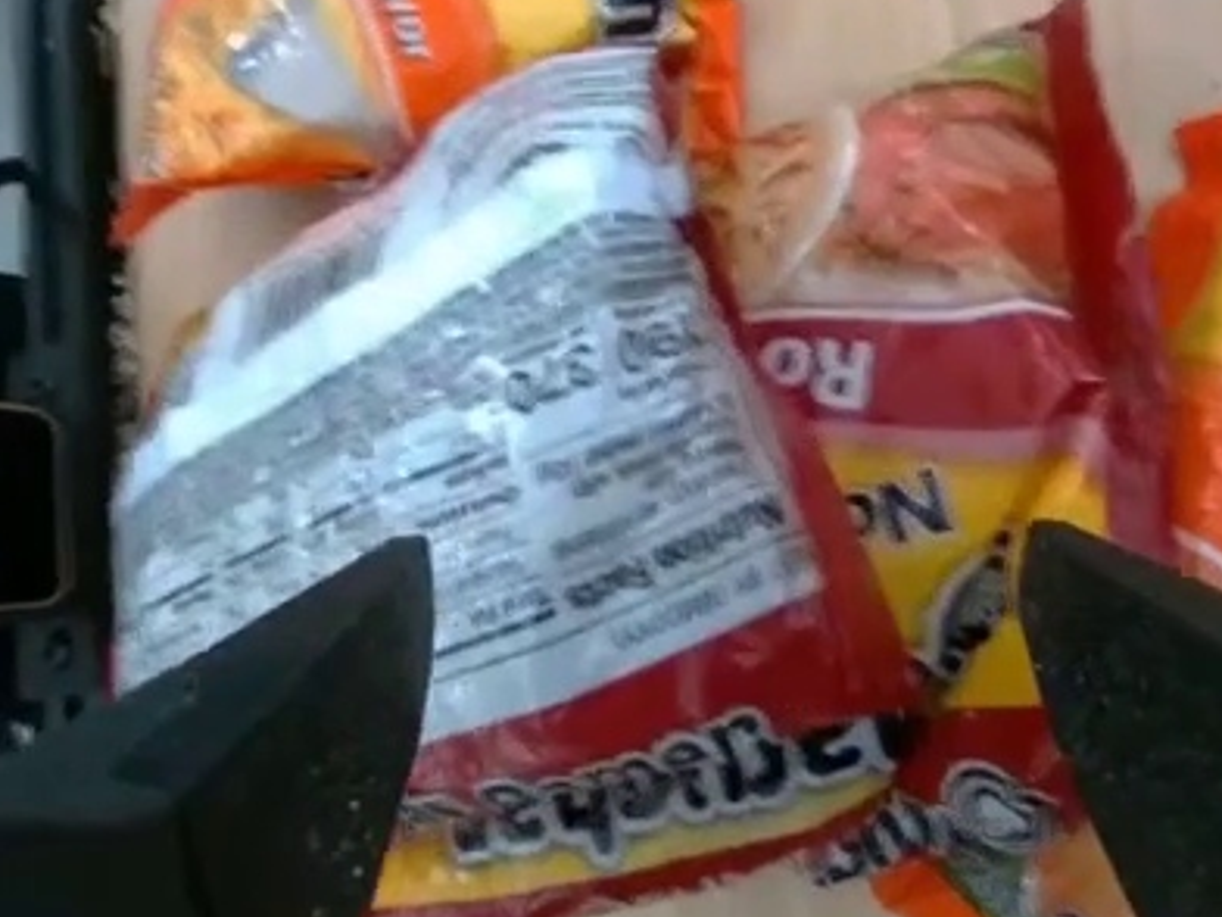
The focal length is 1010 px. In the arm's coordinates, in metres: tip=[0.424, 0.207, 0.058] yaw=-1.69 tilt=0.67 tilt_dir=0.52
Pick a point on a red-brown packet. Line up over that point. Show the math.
Red-brown packet: pixel (540, 506)
Going straight down, the gripper lands at: (749, 589)
Error right in the picture ≈ -0.025 m
Error up in the picture ≈ 0.010 m
Picture right, in the arm's axes = (cos(yaw), sin(yaw)) = (cos(-1.69), sin(-1.69)) = (-0.119, -0.993)
Picture up, in the arm's axes = (-sin(yaw), cos(yaw)) = (0.993, -0.119)
Move = error right * picture right + error up * picture up = -0.025 * (-0.119, -0.993) + 0.010 * (0.993, -0.119) = (0.013, 0.024) m
Target = tip + move = (0.424, 0.207) + (0.013, 0.024) = (0.437, 0.231) m
Length of the move = sqrt(0.013^2 + 0.024^2) = 0.027 m
Lined up already (within 0.02 m)? 0.027 >= 0.02, so no
